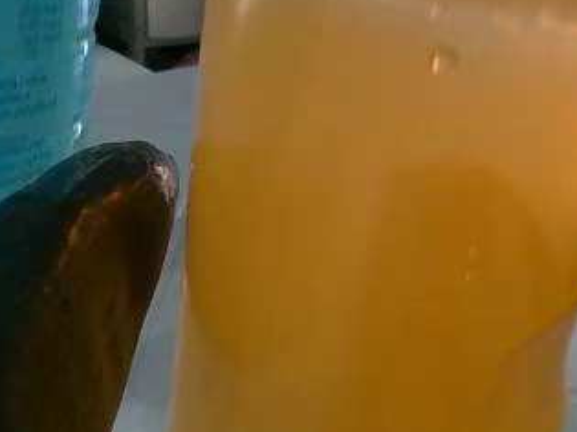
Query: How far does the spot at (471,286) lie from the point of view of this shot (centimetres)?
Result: 7.4 cm
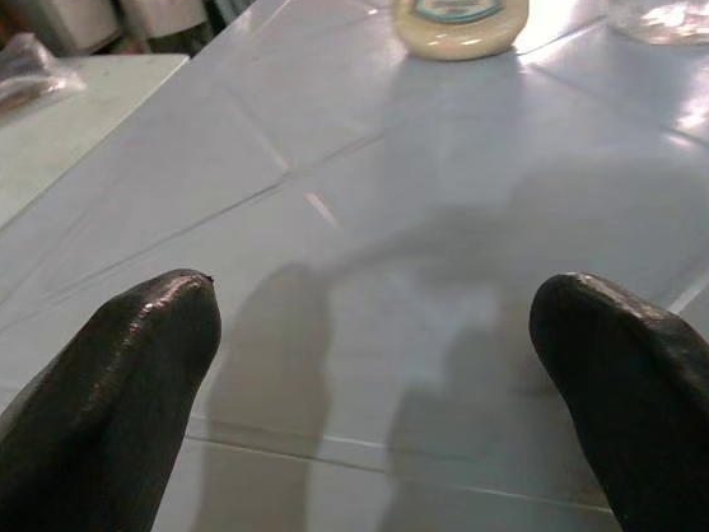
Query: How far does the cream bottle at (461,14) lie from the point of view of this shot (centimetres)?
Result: 21.4 cm
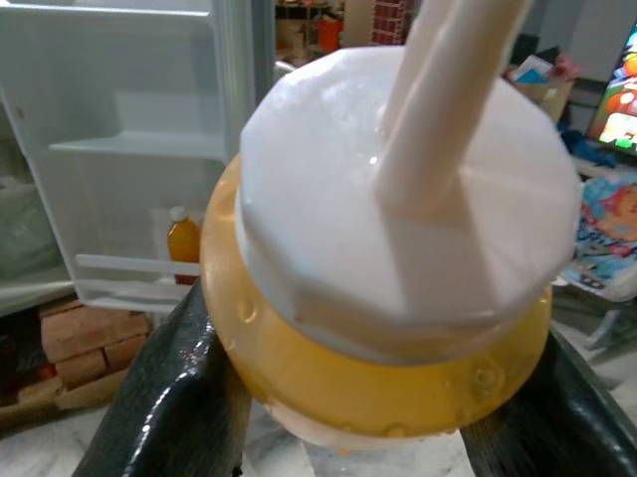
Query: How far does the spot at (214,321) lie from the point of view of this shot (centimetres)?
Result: 6.1 cm
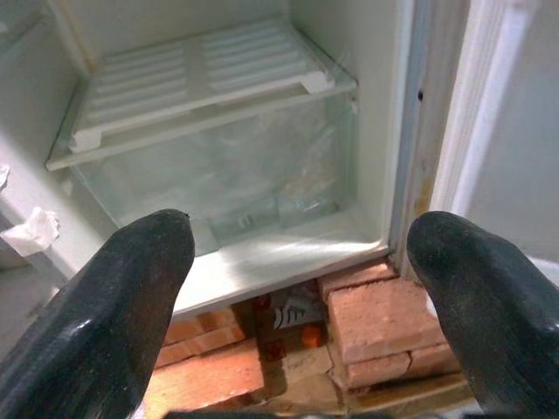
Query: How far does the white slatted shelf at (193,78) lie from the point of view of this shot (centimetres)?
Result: 45.4 cm
